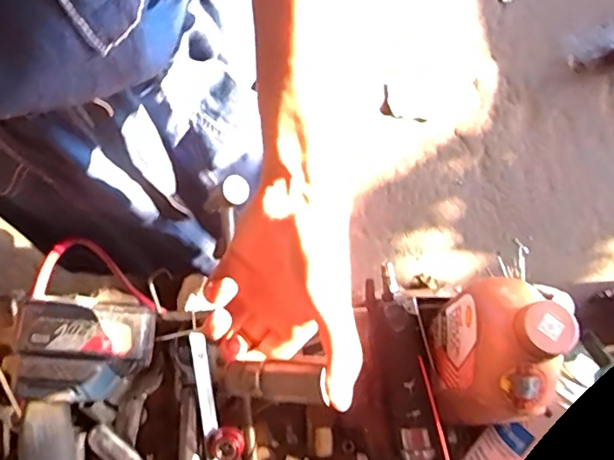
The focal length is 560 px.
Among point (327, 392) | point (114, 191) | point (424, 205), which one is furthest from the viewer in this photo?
point (424, 205)

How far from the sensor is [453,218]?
4.512 feet

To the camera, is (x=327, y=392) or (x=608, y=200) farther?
(x=608, y=200)

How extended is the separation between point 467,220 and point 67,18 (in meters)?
1.272

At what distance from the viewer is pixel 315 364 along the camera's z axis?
1.077ft

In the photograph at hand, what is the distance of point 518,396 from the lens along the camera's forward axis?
1.360ft

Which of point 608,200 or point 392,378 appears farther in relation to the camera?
point 608,200

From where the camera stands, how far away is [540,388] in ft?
1.352

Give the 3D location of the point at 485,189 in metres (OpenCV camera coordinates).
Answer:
(0.451, -0.103, 1.404)

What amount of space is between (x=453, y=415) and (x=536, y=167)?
1.118 m

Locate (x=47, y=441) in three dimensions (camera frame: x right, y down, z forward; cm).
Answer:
(-22.7, 18.5, 48.6)

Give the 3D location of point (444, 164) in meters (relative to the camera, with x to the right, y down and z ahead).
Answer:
(0.349, -0.167, 1.412)

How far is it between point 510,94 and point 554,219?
349 mm

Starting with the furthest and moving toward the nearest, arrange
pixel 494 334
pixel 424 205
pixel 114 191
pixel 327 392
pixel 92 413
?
pixel 424 205 → pixel 92 413 → pixel 114 191 → pixel 494 334 → pixel 327 392

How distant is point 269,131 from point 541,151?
1327 mm

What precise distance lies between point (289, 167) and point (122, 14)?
14.4cm

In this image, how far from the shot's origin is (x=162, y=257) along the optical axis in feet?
2.800

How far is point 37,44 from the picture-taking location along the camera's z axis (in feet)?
0.642

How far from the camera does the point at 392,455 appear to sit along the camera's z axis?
0.546 meters

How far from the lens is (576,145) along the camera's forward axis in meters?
1.473

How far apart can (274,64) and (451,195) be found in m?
1.132

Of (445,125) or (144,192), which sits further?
(445,125)

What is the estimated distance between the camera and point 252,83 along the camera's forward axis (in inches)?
19.32
